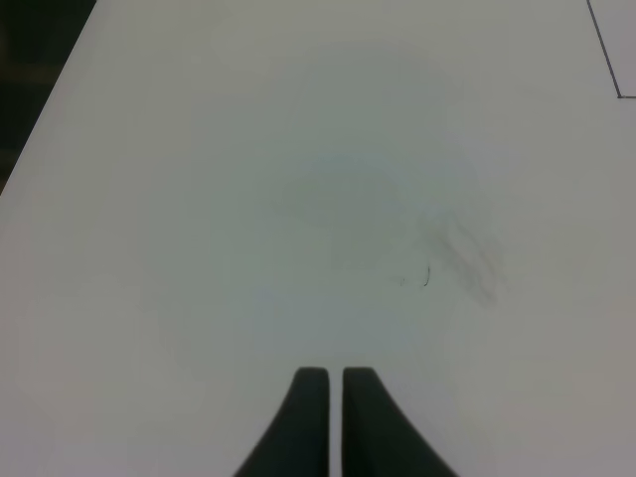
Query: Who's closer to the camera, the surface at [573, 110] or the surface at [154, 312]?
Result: surface at [154, 312]
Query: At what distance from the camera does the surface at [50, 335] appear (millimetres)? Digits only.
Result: 361
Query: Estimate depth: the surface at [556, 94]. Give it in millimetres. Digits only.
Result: 487
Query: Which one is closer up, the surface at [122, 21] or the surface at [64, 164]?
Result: surface at [64, 164]
